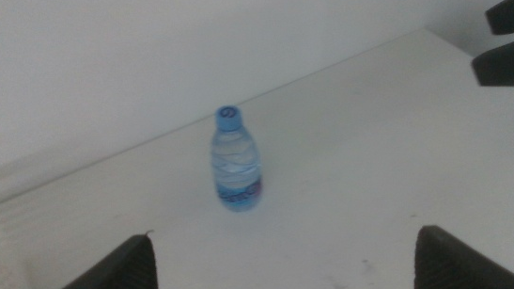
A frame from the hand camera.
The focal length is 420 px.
L/R of the bottle w.r.t. gripper = left
axial distance tip to the bottle = 37.2 cm
